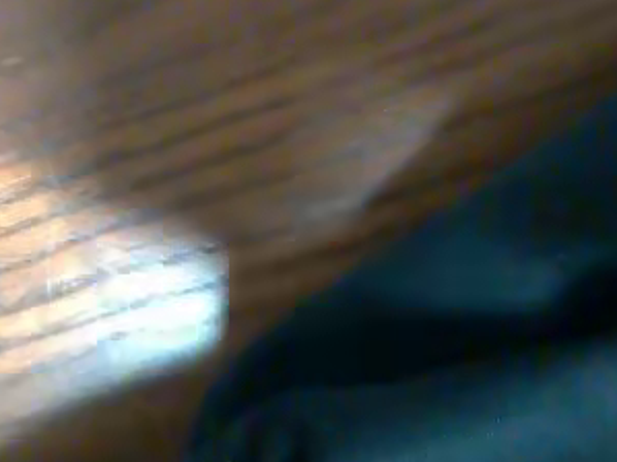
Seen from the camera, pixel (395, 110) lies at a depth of 0.107 metres.
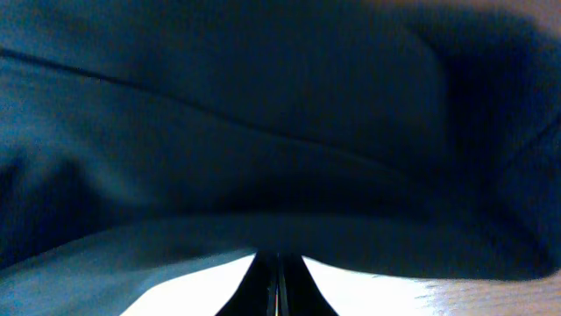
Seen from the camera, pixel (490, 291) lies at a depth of 0.097 metres.
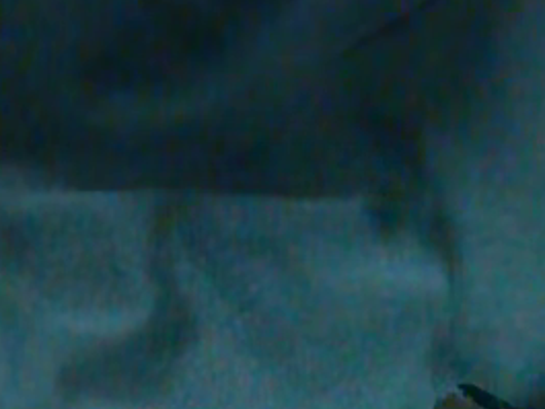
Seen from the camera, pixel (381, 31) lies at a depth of 0.150 metres.
